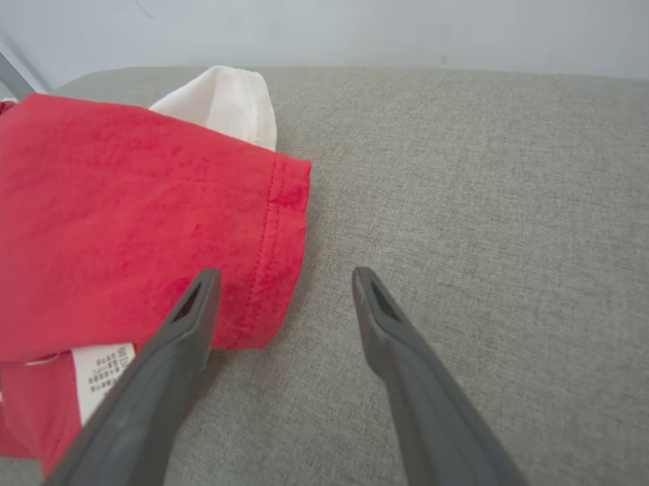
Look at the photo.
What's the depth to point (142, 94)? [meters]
about 0.31 m

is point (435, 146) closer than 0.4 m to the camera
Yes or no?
yes

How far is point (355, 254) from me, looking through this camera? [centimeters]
about 15 cm

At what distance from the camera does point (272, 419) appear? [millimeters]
about 114 mm

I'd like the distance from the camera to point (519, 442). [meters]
about 0.10 m

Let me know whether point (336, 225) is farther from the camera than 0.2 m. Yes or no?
no

